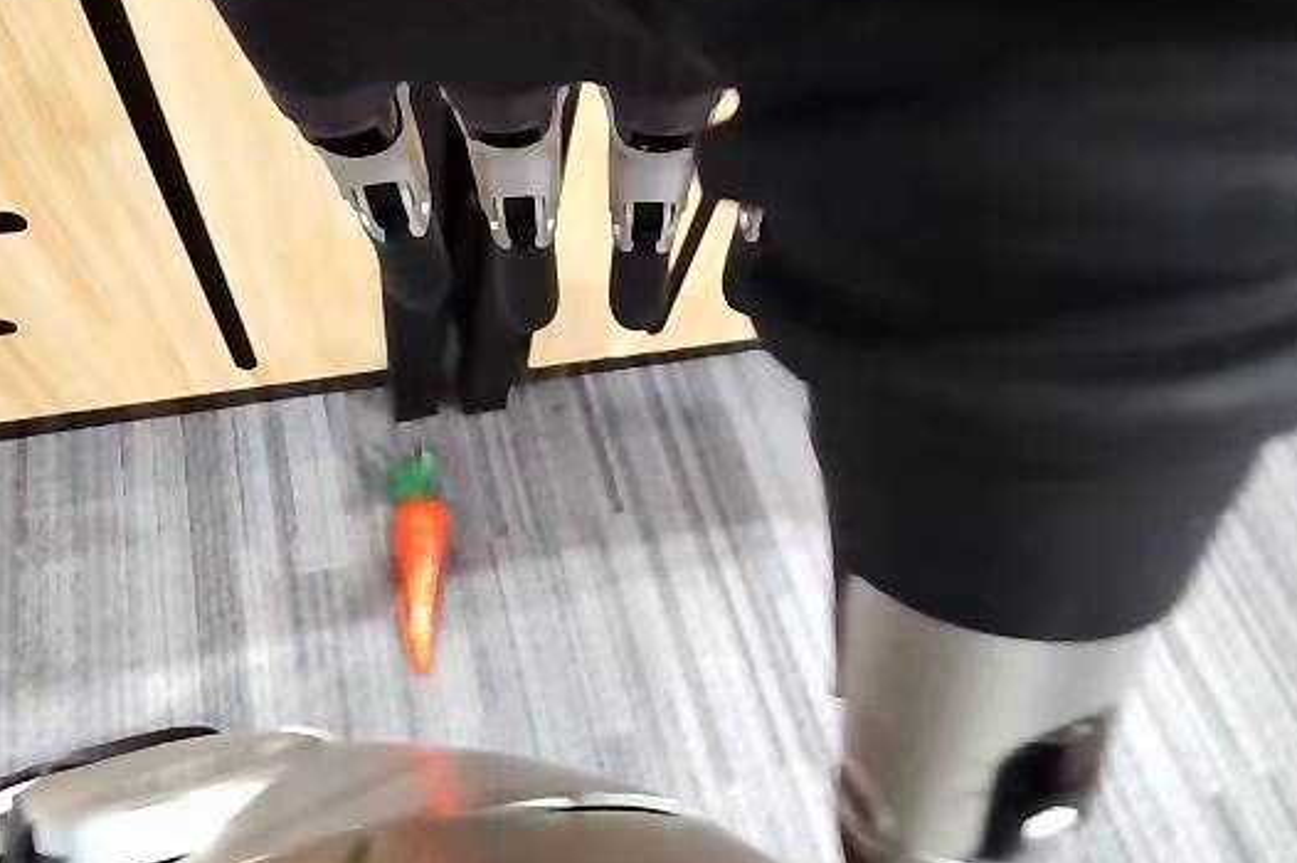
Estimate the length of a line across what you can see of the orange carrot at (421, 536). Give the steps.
True size ≈ 20.3 cm
Edge pixels: (416, 452), (429, 671)
Size in pixels = √((429 - 416)² + (671 - 452)²) = 219 px
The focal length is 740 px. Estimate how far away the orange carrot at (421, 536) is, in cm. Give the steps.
Depth = focal length · true size / size in pixels = 740 · 20.3 / 219 = 68.6 cm
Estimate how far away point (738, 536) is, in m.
0.737
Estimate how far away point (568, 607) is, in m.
0.690
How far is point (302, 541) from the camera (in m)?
0.677
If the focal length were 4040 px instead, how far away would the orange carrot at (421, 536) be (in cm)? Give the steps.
Depth = focal length · true size / size in pixels = 4040 · 20.3 / 219 = 374.5 cm
